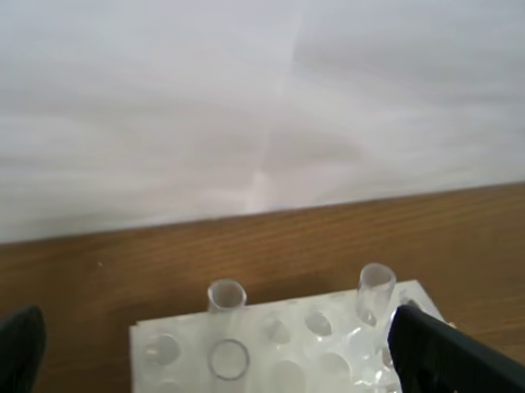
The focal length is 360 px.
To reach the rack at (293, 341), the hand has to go right.
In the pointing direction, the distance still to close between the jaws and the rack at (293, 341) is 6.5 cm.
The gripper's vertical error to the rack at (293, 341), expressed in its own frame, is 7.7 cm down.
